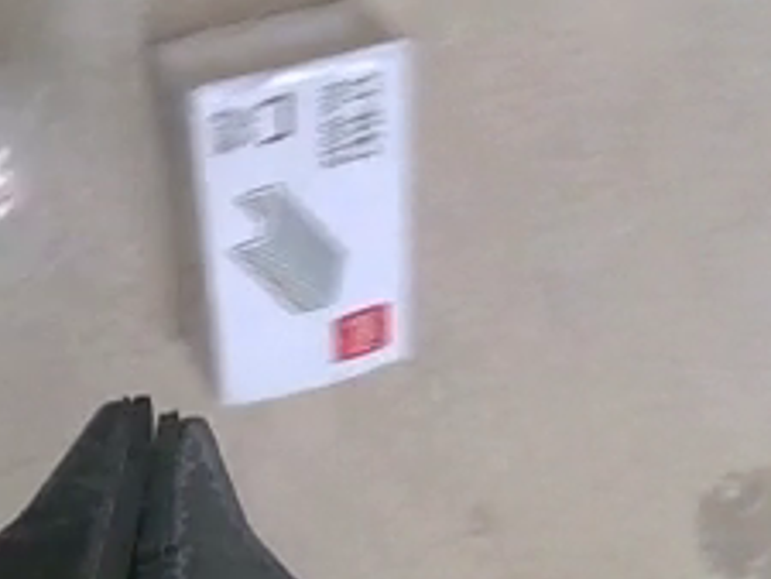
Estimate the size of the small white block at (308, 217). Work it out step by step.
Actual size ≈ 5.4 cm
Endpoints: (277, 20), (335, 382)
Apparent size = √((335 − 277)² + (382 − 20)²) = 367 px
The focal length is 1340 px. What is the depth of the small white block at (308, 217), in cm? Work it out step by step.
Distance from the camera = focal length × actual size / apparent size = 1340 × 5.4 / 367 = 19.7 cm
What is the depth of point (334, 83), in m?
0.17
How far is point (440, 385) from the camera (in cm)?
23.2
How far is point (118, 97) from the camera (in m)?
0.18
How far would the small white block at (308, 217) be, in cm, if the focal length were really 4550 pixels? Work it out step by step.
Distance from the camera = focal length × actual size / apparent size = 4550 × 5.4 / 367 = 66.9 cm
